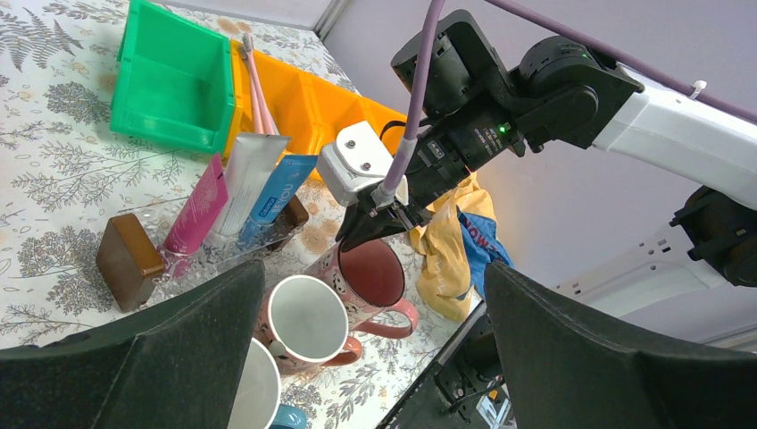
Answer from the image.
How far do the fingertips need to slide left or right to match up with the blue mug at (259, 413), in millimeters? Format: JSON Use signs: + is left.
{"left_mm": 88}
